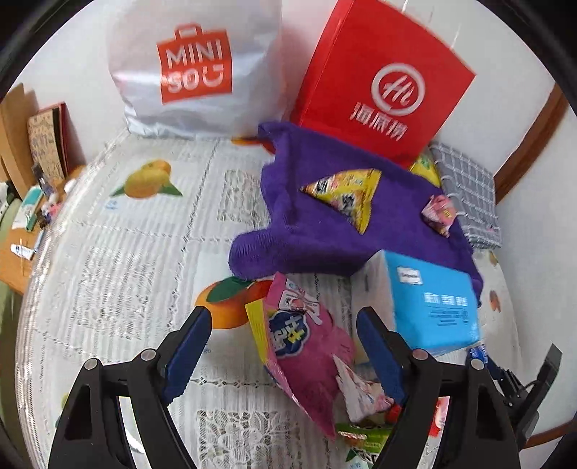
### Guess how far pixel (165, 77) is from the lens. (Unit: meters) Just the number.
0.174

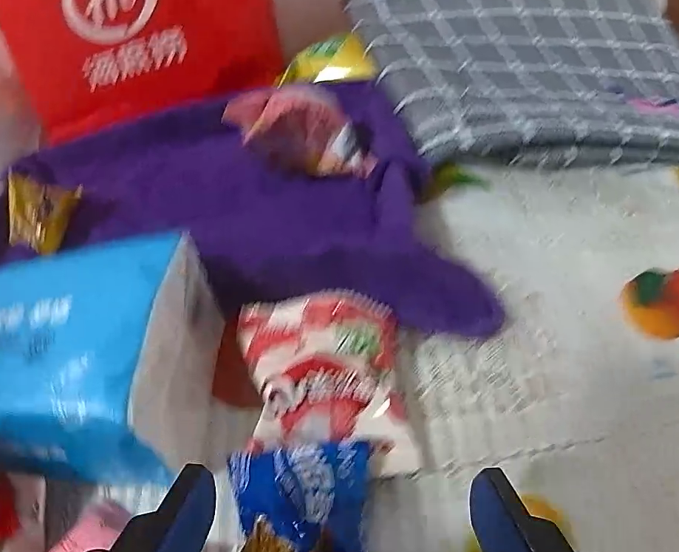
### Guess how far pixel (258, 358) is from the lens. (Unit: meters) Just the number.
0.170

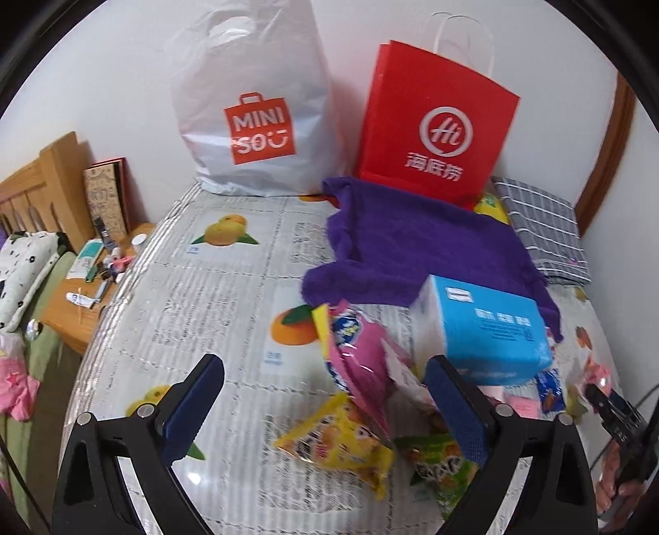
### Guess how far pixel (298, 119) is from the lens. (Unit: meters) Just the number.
0.275

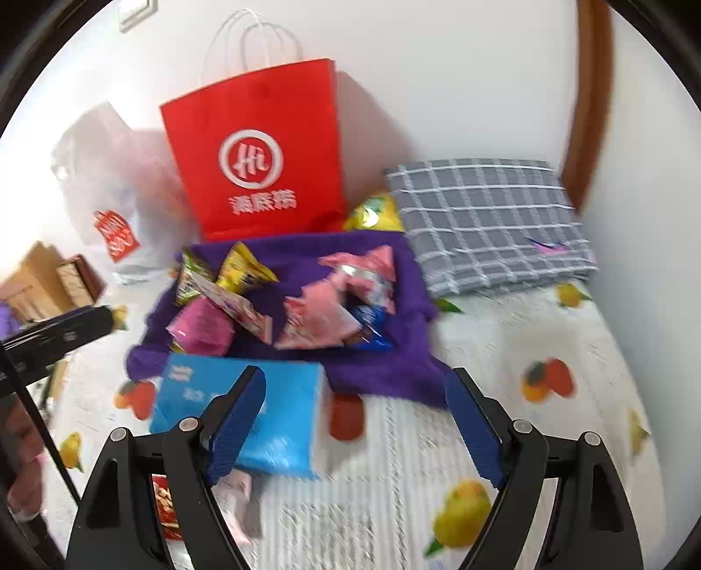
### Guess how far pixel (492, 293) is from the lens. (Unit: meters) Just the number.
0.317

